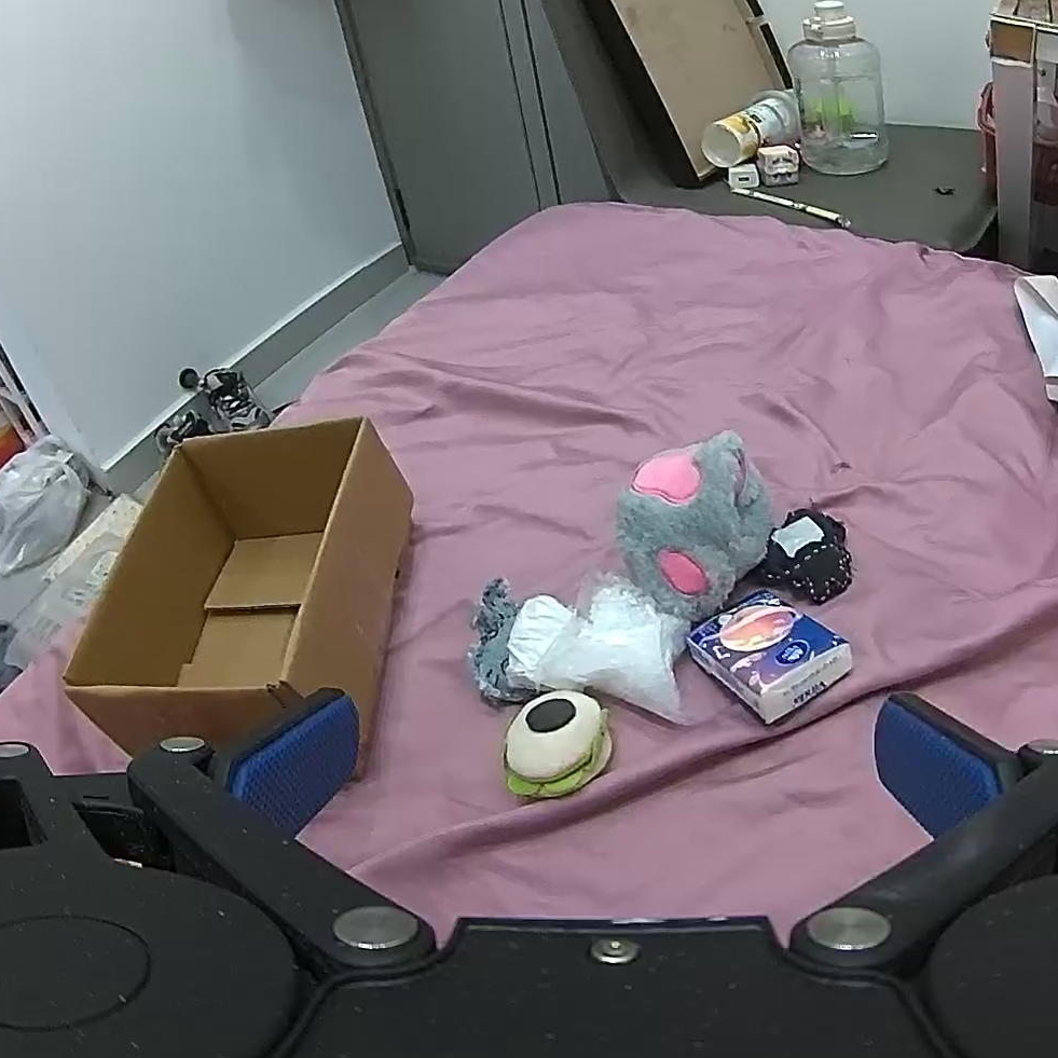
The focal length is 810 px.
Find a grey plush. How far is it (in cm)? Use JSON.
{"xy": [720, 529], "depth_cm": 39.2}
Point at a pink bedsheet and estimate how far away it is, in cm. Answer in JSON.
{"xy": [876, 378], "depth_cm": 56.3}
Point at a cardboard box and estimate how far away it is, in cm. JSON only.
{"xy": [247, 592], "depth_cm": 50.7}
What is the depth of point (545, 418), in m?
0.592
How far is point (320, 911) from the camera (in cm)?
5.7
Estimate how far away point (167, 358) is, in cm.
143.2
